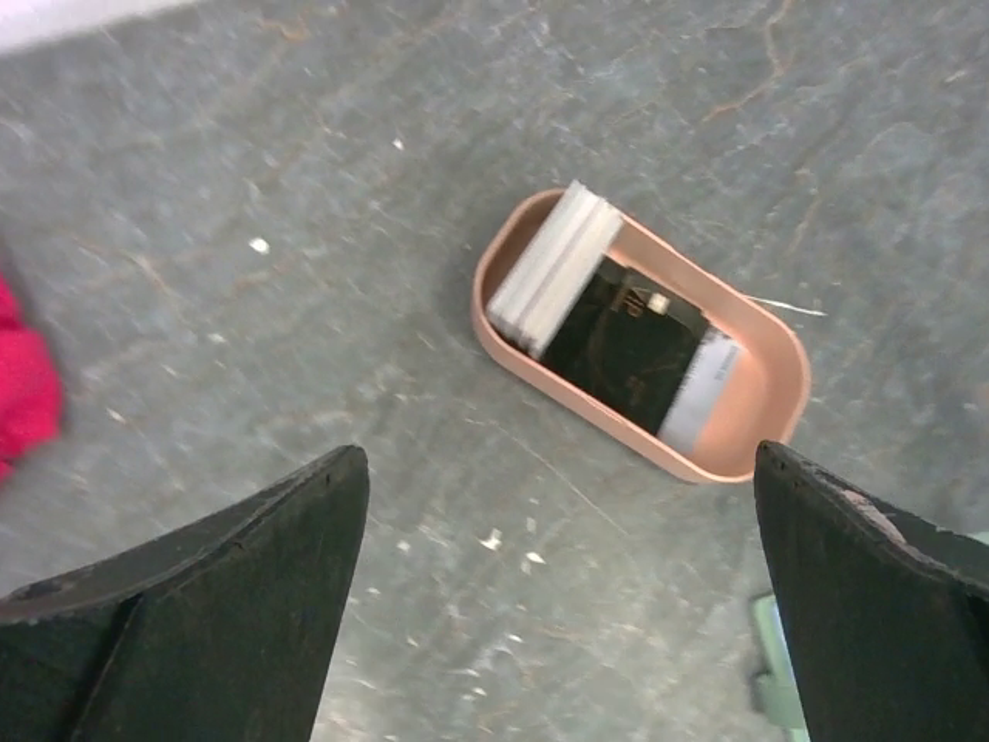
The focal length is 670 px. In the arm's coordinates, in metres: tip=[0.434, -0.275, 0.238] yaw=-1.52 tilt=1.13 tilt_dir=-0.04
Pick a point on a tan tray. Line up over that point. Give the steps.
Tan tray: at (767, 390)
Where the gripper would land: (489, 504)
Gap right in the picture ≈ 0.164 m
Gap up in the picture ≈ 0.066 m
Picture right, in the arm's axes = (cos(yaw), sin(yaw)) = (cos(-1.52), sin(-1.52)) = (0.051, -0.999)
Picture up, in the arm's axes = (-sin(yaw), cos(yaw)) = (0.999, 0.051)
Move = gap right * picture right + gap up * picture up = 0.164 * (0.051, -0.999) + 0.066 * (0.999, 0.051) = (0.074, -0.160) m
New position = tip + move = (0.434, -0.275) + (0.074, -0.160) = (0.508, -0.435) m
Length of the move = sqrt(0.074^2 + (-0.160)^2) = 0.176 m
Lined up to begin with (within 0.02 m)? 0.176 >= 0.02, so no
